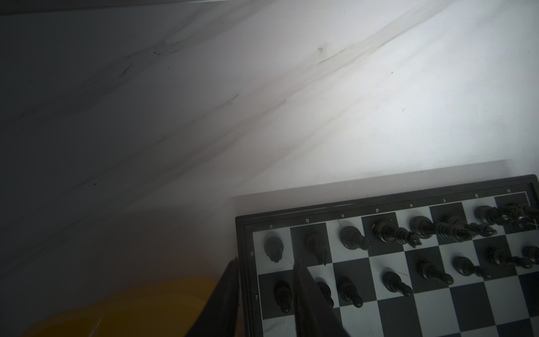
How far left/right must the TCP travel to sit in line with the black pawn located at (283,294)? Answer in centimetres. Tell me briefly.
About 1.6cm to the right, I think.
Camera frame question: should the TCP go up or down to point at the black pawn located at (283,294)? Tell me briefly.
Should be down.
